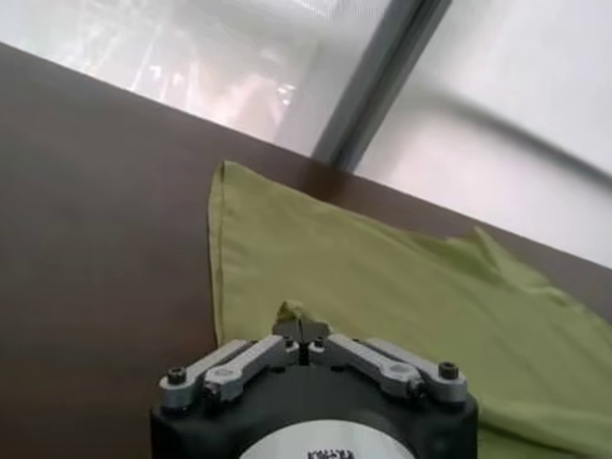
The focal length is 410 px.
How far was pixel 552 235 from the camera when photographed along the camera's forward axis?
1.041 meters

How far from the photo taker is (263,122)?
2.386 feet

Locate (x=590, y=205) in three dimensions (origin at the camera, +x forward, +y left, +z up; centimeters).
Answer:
(100.6, -67.6, 5.8)

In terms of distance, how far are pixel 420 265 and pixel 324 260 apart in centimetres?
13.9

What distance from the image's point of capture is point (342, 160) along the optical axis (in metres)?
0.798

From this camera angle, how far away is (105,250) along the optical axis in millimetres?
271

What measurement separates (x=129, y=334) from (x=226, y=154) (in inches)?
11.35

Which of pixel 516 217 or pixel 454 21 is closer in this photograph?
pixel 454 21

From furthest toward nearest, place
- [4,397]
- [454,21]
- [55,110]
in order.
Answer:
[454,21], [55,110], [4,397]

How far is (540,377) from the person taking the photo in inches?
15.63

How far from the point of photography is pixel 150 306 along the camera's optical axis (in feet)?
0.825

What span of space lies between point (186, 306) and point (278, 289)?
80mm

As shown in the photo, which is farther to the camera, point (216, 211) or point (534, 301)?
point (534, 301)

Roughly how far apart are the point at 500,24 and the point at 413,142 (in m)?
0.241

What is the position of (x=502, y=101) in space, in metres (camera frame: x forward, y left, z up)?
(0.805, -0.378, 0.245)

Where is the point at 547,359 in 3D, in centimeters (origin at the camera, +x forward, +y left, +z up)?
(43.1, -24.8, -13.4)

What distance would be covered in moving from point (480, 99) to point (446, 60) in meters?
0.113

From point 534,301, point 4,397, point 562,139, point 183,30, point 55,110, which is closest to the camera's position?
point 4,397

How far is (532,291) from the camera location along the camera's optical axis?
55.1 cm

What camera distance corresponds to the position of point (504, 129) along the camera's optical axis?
33.23 inches

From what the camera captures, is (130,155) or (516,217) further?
(516,217)

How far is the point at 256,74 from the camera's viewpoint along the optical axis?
26.58 inches

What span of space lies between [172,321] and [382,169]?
2.180 ft
